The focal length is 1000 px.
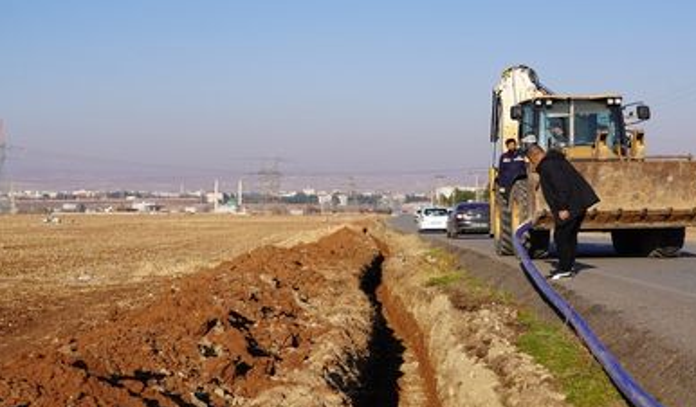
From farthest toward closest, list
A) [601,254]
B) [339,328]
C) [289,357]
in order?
1. [601,254]
2. [339,328]
3. [289,357]

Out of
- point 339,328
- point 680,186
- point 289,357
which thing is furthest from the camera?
point 680,186

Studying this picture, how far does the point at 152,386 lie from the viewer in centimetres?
747

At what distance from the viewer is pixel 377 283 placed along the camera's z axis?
22.8 m

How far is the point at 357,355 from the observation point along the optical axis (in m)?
11.2

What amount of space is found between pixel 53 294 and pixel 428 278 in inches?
276

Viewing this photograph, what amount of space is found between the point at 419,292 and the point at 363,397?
5892 mm

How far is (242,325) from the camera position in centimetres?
1112

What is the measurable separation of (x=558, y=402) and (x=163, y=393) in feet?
9.52

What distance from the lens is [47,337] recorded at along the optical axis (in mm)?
12691

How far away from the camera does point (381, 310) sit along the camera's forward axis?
18.2m

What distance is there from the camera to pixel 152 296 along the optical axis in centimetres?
1828

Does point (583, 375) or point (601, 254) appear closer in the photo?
point (583, 375)

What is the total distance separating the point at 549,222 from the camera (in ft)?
52.3

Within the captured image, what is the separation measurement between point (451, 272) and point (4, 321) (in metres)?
7.61

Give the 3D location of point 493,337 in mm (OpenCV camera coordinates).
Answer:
(1514, 1403, 10313)

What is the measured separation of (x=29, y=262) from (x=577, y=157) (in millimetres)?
17008

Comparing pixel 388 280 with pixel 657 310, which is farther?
pixel 388 280

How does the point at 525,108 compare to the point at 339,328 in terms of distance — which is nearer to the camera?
the point at 339,328

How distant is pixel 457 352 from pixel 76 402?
5.04 metres

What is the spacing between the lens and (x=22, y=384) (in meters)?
6.63

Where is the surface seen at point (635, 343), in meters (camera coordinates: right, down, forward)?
(2.56, 1.25, 8.70)

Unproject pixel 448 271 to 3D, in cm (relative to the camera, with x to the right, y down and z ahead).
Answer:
(190, 128, 1880)
